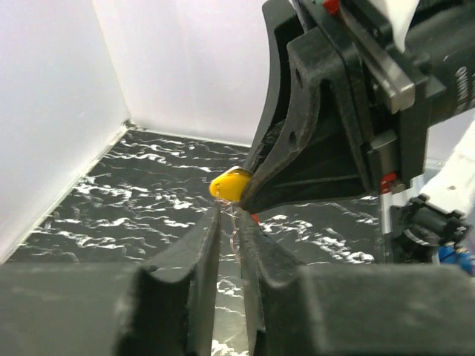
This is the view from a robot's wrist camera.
Confirm or deny: the key is wider than 3.8 cm. Format: JSON
Answer:
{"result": false}
I want to know how far the key is from the camera. Measure in cm. Format: JSON
Answer:
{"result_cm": 17.2}
